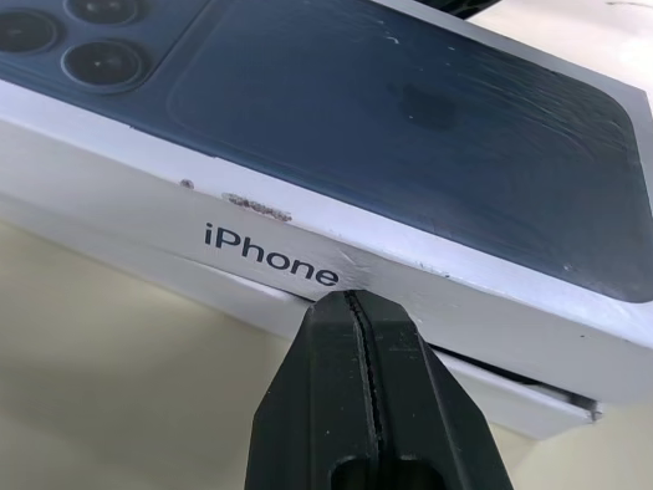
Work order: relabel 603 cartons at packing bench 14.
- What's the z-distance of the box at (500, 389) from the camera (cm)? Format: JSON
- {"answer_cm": 10.9}
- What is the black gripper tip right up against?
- The side of the white box
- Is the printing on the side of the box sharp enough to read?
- Yes, it's clearly readable
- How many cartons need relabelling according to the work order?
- 603 cartons
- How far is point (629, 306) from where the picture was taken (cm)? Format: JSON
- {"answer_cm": 9.2}
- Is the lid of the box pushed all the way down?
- No, the lid is slightly raised, leaving a dark gap along the side.
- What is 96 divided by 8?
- 12
